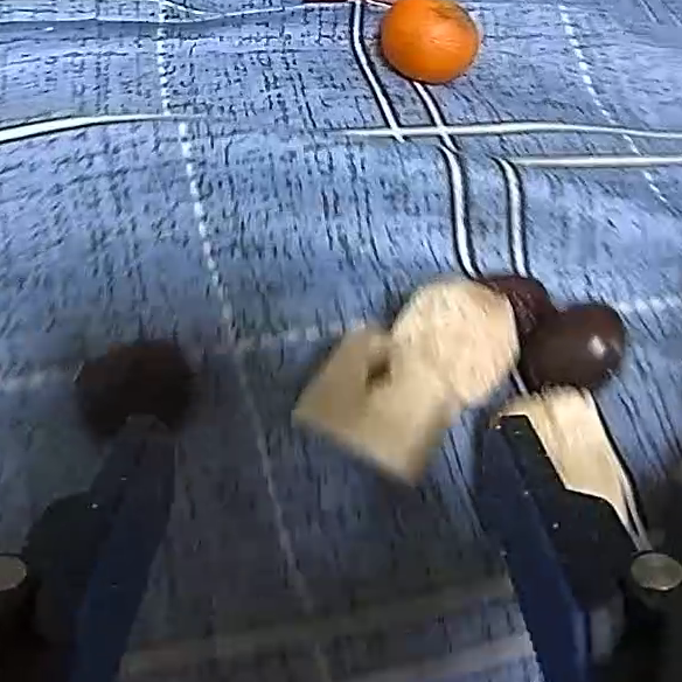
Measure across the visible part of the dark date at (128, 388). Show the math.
Physical size ≈ 2.7 cm
Endpoints: (74, 397), (198, 378)
Size in pixels = √((198 - 74)² + (397 - 378)²) = 125 px
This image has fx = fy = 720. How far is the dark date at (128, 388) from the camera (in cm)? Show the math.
Depth = focal length · physical size / size in pixels = 720 · 2.7 / 125 = 15.6 cm
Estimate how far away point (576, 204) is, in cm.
19.1
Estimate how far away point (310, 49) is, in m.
0.239
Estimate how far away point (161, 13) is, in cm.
22.1
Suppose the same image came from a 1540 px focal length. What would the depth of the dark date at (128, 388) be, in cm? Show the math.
Depth = focal length · physical size / size in pixels = 1540 · 2.7 / 125 = 33.3 cm
